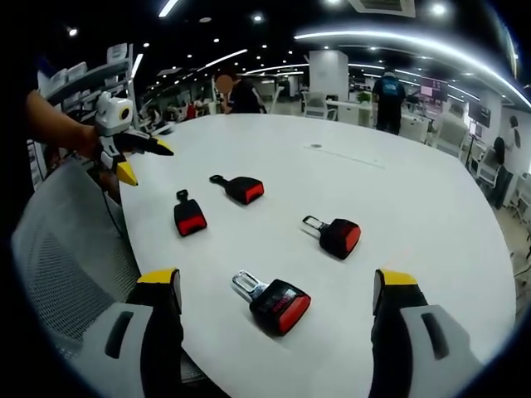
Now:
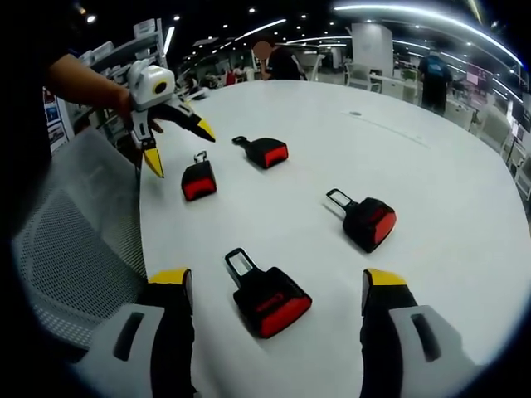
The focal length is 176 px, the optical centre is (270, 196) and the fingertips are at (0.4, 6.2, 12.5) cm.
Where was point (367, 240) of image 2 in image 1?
[341, 250]
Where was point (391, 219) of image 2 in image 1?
[356, 232]
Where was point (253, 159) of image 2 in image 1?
[233, 196]
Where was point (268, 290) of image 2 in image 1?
[276, 295]
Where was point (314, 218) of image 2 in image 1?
[295, 240]
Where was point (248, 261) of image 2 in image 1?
[252, 279]
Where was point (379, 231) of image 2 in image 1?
[349, 242]
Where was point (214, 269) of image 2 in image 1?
[224, 293]
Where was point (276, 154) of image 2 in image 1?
[254, 191]
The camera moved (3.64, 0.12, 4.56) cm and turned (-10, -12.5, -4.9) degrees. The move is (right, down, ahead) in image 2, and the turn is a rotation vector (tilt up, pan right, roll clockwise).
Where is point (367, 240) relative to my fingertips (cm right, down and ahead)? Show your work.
Same point in image 1: (341, 250)
Lens distortion: too large to triangulate
Depth ≈ 15.0 cm
Right of the camera ≈ 9.6 cm
Down from the camera ≈ 4.3 cm
From the fingertips = (right, down, depth) - fingertips = (9.6, 4.3, 15.0) - (0.4, 6.2, 12.5) = (9.2, -1.9, 2.5) cm
Between the fingers? no
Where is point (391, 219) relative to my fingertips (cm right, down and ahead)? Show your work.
Same point in image 1: (356, 232)
Lens distortion: too large to triangulate
Depth ≈ 15.4 cm
Right of the camera ≈ 12.9 cm
Down from the camera ≈ 2.4 cm
From the fingertips = (right, down, depth) - fingertips = (12.9, 2.4, 15.4) - (0.4, 6.2, 12.5) = (12.5, -3.8, 2.9) cm
Between the fingers? no
